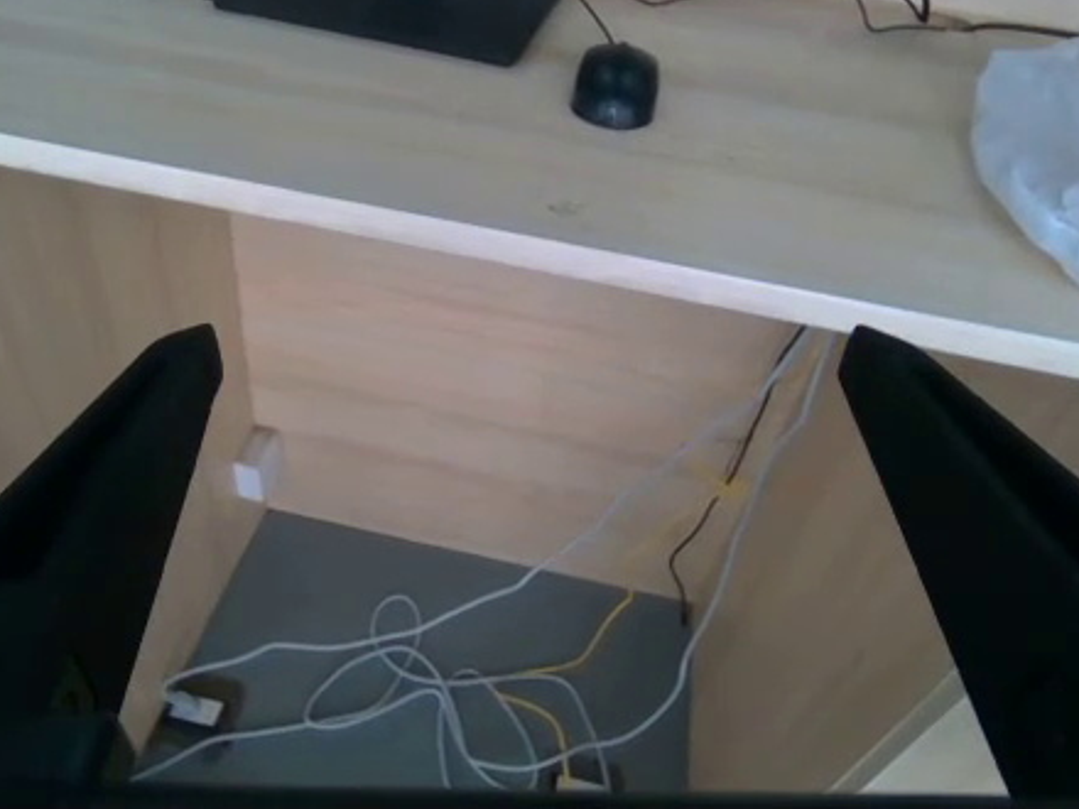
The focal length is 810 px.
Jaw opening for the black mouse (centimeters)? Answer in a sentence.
I'd say 4.7 centimetres.
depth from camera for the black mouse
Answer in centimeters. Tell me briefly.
46.3 centimetres or so.
